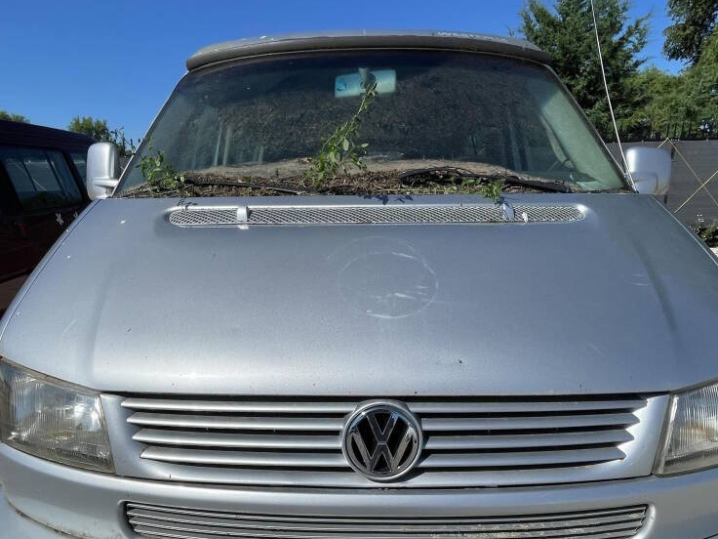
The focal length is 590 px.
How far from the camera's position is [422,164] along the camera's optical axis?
2178 mm

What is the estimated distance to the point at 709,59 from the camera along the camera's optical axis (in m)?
16.9

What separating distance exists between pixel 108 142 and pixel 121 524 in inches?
76.3

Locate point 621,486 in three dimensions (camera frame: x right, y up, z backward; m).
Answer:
(0.59, -0.49, -1.29)

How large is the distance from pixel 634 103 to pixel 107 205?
2374 centimetres

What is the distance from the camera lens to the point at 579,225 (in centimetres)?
179

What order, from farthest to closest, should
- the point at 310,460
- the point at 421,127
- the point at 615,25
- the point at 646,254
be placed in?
1. the point at 615,25
2. the point at 421,127
3. the point at 646,254
4. the point at 310,460

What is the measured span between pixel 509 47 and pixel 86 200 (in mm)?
4270

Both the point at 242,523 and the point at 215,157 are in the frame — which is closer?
the point at 242,523

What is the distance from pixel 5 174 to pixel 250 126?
116 inches

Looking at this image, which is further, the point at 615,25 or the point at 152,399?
the point at 615,25

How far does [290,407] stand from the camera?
4.19 ft

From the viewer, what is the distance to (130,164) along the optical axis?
2335 millimetres

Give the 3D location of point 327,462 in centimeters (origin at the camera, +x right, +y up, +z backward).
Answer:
(-7, -43, -127)

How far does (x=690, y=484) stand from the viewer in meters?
1.31

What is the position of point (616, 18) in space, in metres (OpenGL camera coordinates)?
(8.95, 8.66, -21.98)

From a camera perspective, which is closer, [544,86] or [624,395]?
[624,395]

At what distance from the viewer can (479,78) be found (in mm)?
2530

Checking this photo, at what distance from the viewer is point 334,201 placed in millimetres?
1890

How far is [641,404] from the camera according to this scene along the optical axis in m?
1.31

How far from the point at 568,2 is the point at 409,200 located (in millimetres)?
22491

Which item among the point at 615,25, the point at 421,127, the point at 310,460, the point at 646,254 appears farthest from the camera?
the point at 615,25

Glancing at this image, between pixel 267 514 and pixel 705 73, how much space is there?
1861 cm
